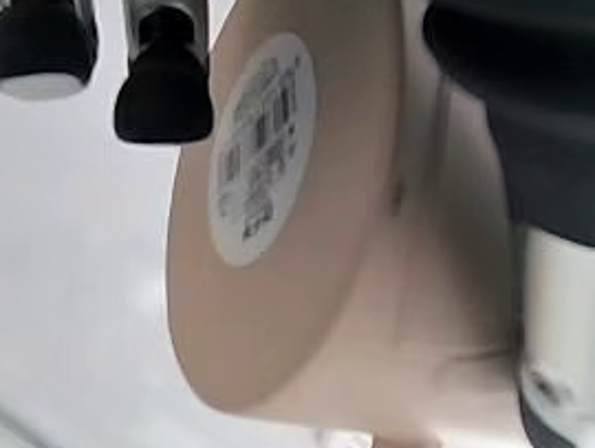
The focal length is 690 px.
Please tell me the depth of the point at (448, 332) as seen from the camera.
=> 0.098 meters
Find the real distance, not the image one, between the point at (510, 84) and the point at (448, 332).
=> 0.043 meters
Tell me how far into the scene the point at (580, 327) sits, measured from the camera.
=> 0.082 meters
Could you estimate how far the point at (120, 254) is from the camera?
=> 0.646 meters
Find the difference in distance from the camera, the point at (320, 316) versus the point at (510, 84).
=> 0.033 meters
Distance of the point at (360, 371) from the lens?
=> 0.099 meters
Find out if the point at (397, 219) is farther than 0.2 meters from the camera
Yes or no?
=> No
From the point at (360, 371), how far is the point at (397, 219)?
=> 0.023 meters
